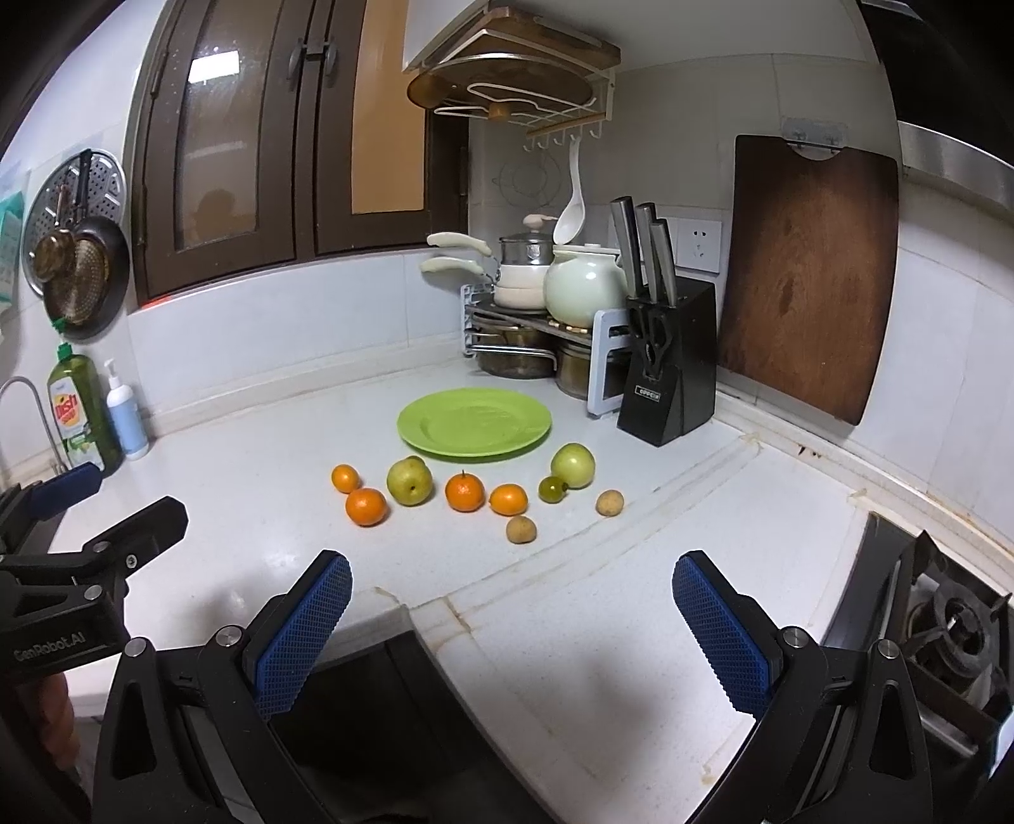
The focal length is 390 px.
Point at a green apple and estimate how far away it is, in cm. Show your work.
Position in the image: (410, 479)
Edges: (399, 460), (420, 502)
Size in pixels = sqrt((420 - 399)**2 + (502 - 460)**2) = 47 px
Physical size ~ 4.9 cm
Distance = focal length * physical size / size in pixels = 390 * 4.9 / 47 = 40.7 cm
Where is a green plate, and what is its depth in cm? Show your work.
Position in the image: (476, 421)
Edges: (397, 422), (551, 422)
Size in pixels = 551 - 397 = 154 px
Physical size ~ 21.9 cm
Distance = focal length * physical size / size in pixels = 390 * 21.9 / 154 = 55.5 cm
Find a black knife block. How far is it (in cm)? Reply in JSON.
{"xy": [670, 399], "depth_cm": 49.4}
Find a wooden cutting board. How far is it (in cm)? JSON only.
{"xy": [815, 227], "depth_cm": 35.3}
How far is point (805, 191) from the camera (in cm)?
34.2
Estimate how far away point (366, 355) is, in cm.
75.2
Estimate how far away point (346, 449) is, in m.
0.512
